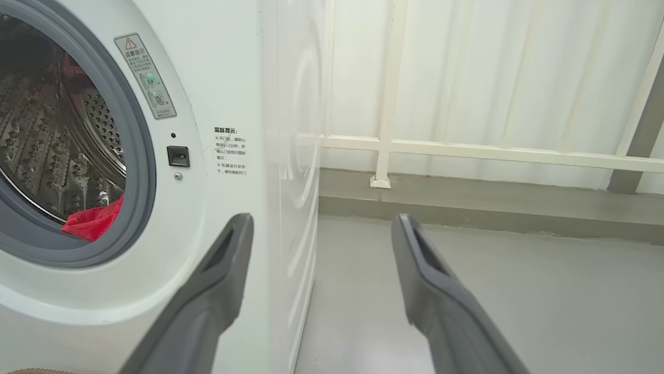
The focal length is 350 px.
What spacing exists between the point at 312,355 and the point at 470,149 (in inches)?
32.03

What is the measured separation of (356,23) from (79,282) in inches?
38.76

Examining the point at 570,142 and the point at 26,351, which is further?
the point at 570,142

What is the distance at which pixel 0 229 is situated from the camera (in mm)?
419

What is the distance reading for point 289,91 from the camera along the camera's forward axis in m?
0.388

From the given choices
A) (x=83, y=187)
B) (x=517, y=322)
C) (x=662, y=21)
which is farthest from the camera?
(x=662, y=21)

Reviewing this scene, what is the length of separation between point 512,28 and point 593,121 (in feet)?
1.437

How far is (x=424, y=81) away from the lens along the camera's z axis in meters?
1.152

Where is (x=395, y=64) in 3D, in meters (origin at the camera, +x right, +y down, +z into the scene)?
(0.192, -0.373, 1.049)

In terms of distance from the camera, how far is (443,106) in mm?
1182

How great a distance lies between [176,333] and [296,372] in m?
0.667

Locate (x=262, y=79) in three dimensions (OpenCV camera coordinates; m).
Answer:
(-0.060, -0.092, 0.289)

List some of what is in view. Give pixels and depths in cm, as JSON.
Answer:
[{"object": "white railing", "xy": [397, 53], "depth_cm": 103.6}]

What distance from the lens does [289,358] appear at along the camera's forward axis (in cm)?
57.5

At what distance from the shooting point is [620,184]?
128.5 centimetres

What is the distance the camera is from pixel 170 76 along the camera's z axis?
0.309 metres

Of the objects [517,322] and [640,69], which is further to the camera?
[640,69]

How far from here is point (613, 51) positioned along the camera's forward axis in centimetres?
109.0
